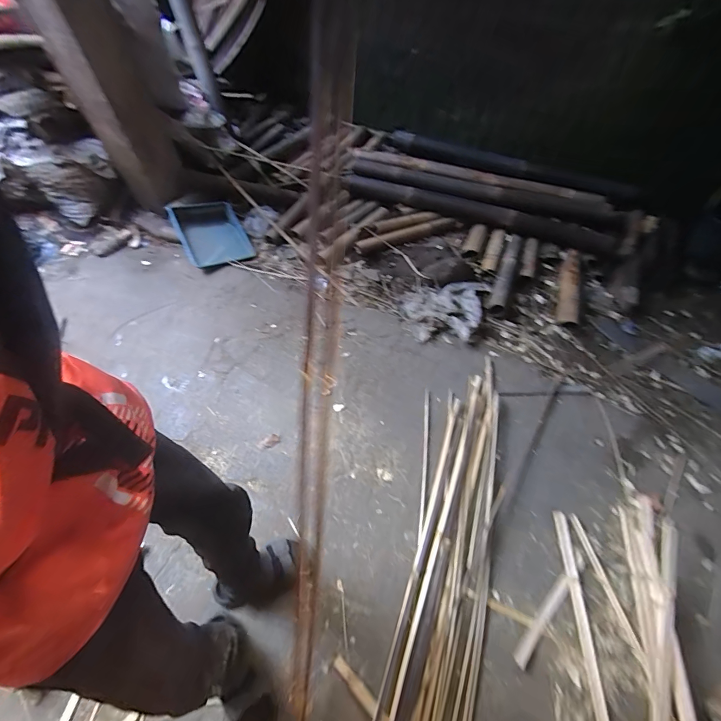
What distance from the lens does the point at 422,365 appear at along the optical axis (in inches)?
51.77

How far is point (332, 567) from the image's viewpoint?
953mm

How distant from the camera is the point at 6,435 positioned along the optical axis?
208 millimetres

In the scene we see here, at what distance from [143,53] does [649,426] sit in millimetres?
2151

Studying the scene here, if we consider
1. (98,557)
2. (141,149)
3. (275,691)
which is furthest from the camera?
(141,149)

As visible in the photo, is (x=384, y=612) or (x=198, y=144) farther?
(x=198, y=144)

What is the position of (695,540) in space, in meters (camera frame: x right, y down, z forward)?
(0.864, 0.463, 0.970)

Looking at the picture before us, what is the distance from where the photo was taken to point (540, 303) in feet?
4.81

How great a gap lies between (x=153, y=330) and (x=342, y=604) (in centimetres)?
112.7

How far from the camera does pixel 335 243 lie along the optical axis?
67.90 inches

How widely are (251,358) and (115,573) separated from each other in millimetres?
948

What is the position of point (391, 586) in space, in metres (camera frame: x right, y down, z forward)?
(0.075, 0.557, 0.926)

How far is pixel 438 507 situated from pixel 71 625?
82.4 cm

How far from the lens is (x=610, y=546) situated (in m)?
0.95

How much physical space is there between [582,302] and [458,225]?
0.61 metres

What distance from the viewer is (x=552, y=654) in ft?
2.73

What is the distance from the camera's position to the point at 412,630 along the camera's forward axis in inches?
33.85

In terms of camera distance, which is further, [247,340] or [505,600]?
[247,340]

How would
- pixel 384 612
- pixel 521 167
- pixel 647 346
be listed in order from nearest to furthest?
pixel 384 612 < pixel 647 346 < pixel 521 167

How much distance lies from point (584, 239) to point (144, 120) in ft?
6.23

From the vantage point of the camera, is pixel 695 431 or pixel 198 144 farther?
pixel 198 144

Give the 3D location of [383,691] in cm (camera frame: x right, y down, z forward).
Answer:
(4.9, 69.8, 79.2)

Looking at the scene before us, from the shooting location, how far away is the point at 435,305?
4.657 feet
